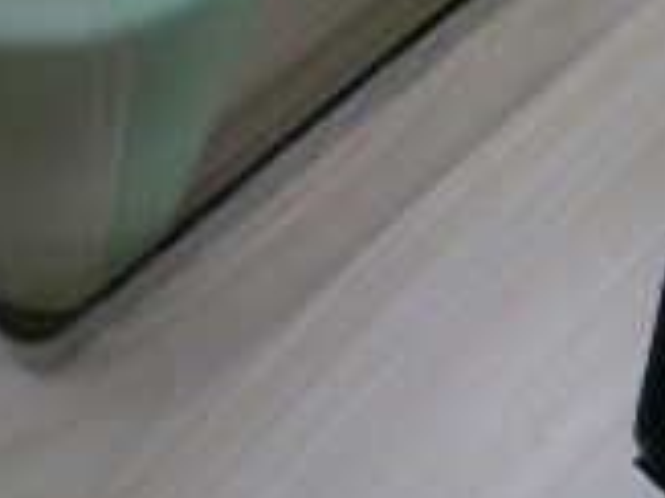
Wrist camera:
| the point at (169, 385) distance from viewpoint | 28cm |
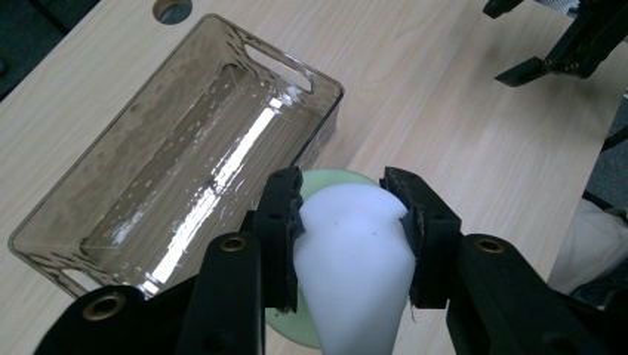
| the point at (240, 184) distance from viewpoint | 34cm |
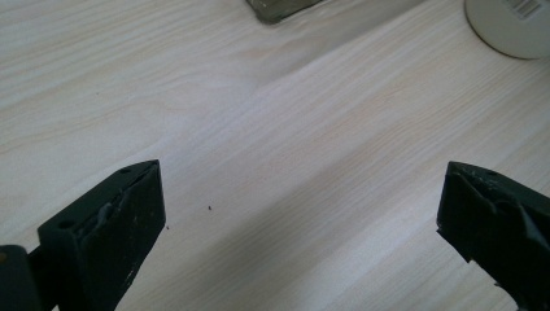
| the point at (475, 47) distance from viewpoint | 20cm |
